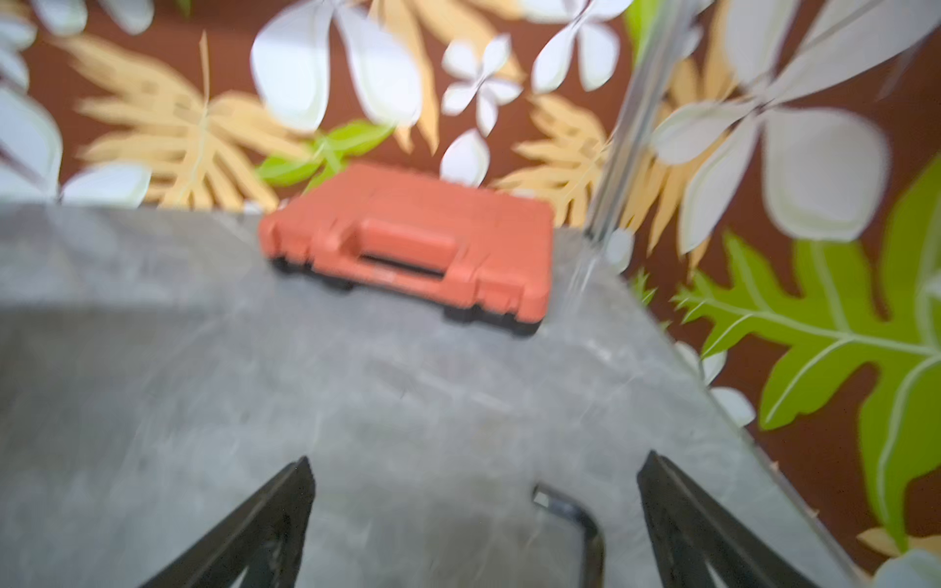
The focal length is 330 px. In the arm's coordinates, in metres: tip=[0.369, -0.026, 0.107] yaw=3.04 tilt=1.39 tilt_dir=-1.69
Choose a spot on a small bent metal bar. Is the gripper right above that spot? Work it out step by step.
Small bent metal bar: at (565, 509)
Going straight down, the gripper lands: below the image
Offset right in the image ≈ 0.069 m
Offset up in the image ≈ 0.037 m
Image right, in the arm's axes = (cos(yaw), sin(yaw)) = (cos(3.04), sin(3.04)) = (-0.995, 0.101)
Image up, in the arm's axes = (-sin(yaw), cos(yaw)) = (-0.101, -0.995)
Move = offset right × image right + offset up × image up = 0.069 × (-0.995, 0.101) + 0.037 × (-0.101, -0.995) = (-0.072, -0.030) m
Target = tip + move = (0.369, -0.026) + (-0.072, -0.030) = (0.297, -0.056) m
Length of the move = √((-0.072)² + (-0.030)²) = 0.078 m
Lined up (within 0.02 m)? 0.078 ≥ 0.02, so no
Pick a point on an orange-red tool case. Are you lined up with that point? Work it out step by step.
Orange-red tool case: at (407, 244)
Going straight down, the gripper lands: below the image
Offset right in the image ≈ -0.052 m
Offset up in the image ≈ 0.222 m
Image right, in the arm's axes = (cos(yaw), sin(yaw)) = (cos(3.04), sin(3.04)) = (-0.995, 0.101)
Image up, in the arm's axes = (-sin(yaw), cos(yaw)) = (-0.101, -0.995)
Move = offset right × image right + offset up × image up = -0.052 × (-0.995, 0.101) + 0.222 × (-0.101, -0.995) = (0.029, -0.226) m
Target = tip + move = (0.369, -0.026) + (0.029, -0.226) = (0.398, -0.252) m
Length of the move = √(0.029² + (-0.226)²) = 0.228 m
Lined up (within 0.02 m)? 0.228 ≥ 0.02, so no
